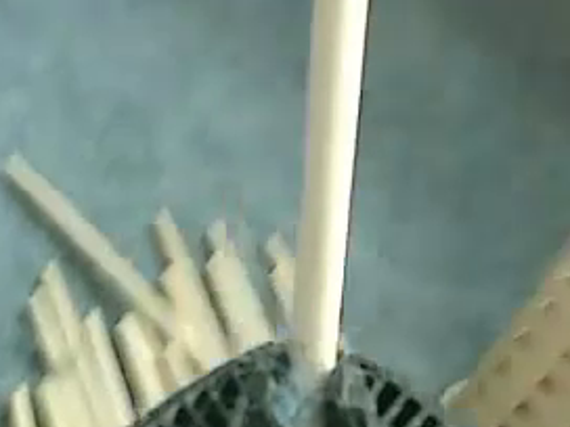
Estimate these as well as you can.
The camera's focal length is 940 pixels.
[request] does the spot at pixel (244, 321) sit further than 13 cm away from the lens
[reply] yep
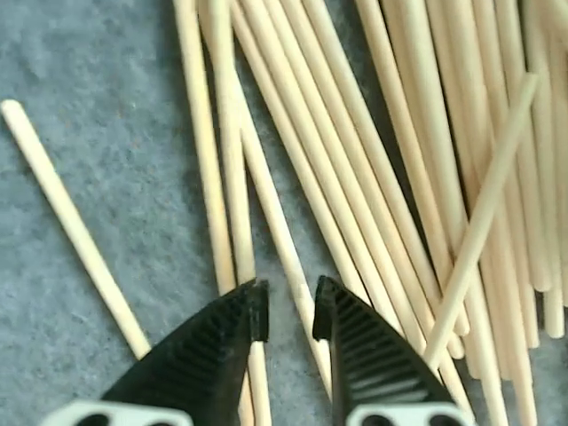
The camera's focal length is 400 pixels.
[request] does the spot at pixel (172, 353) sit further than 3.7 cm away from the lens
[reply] yep
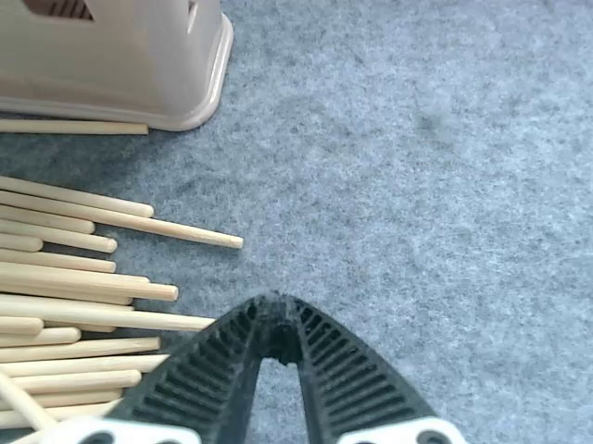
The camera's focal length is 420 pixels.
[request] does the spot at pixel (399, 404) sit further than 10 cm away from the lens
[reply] nope
